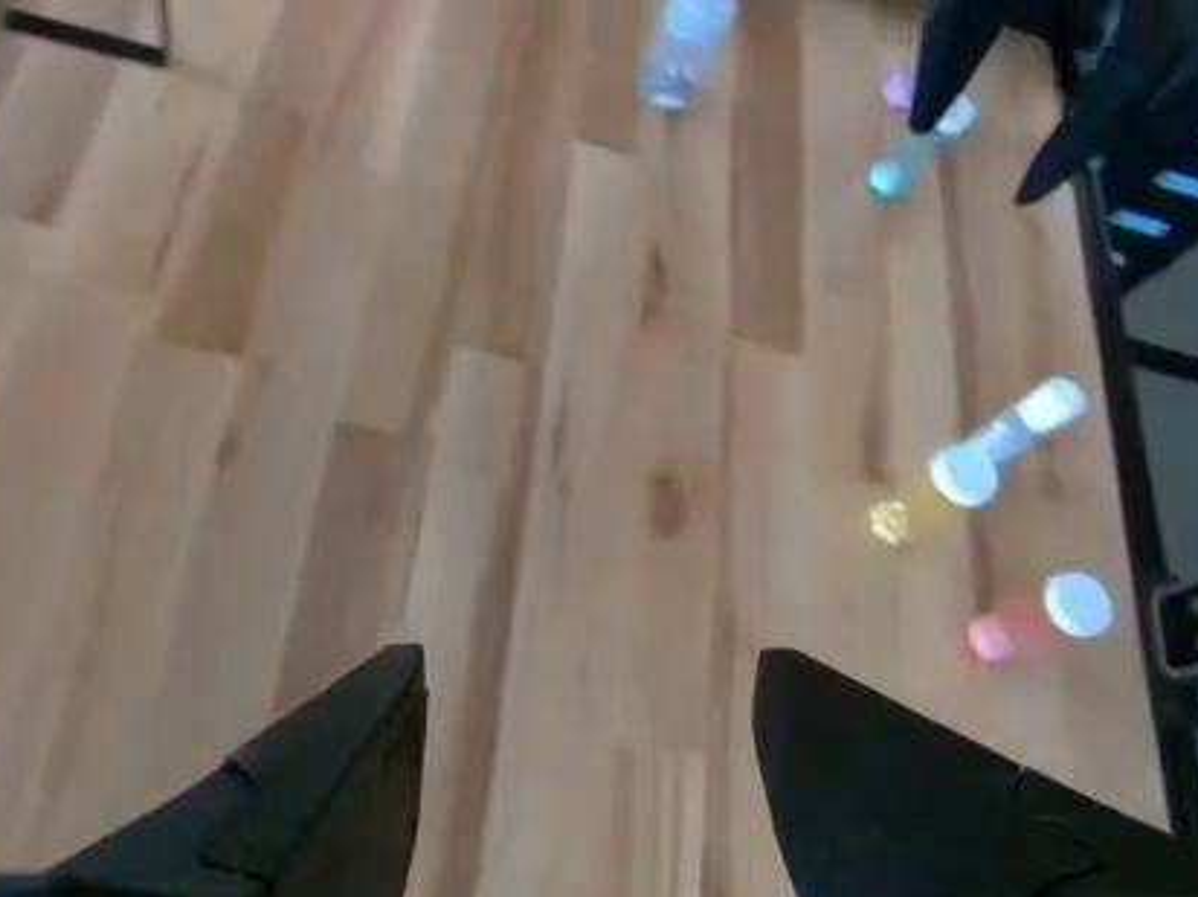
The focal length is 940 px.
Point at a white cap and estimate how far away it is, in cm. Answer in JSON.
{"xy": [964, 474], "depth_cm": 39.7}
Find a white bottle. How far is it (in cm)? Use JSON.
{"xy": [680, 59], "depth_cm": 50.2}
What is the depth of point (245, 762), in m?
0.074
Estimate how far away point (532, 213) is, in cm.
47.4
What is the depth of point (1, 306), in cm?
39.2
